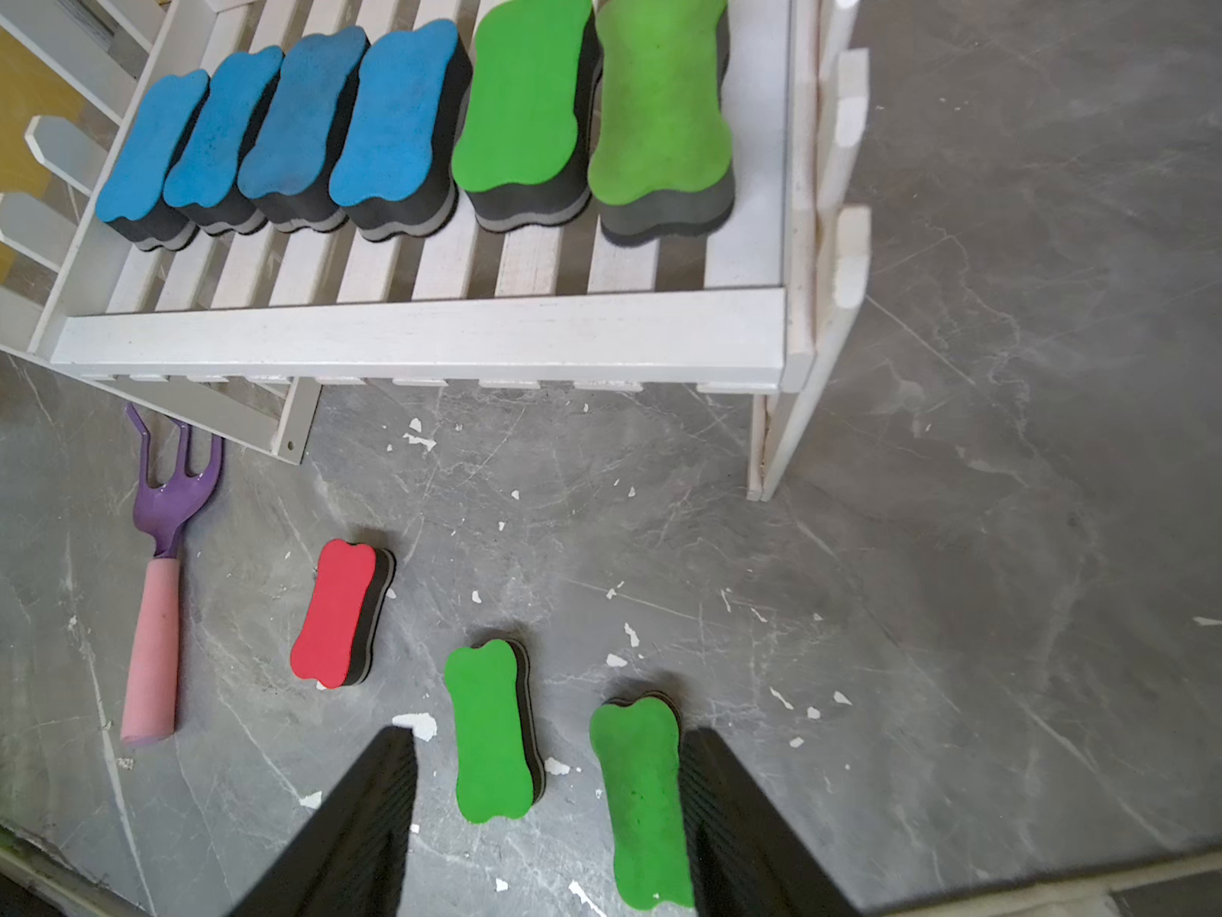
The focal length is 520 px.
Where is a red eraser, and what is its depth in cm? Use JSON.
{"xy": [331, 647], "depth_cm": 27.7}
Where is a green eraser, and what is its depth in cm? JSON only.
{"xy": [499, 772], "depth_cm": 23.6}
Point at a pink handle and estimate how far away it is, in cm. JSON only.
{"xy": [148, 724], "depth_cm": 30.0}
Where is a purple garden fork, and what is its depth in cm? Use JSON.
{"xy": [168, 504], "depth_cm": 35.8}
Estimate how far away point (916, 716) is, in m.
0.210
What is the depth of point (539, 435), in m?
0.296
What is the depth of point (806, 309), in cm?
11.7
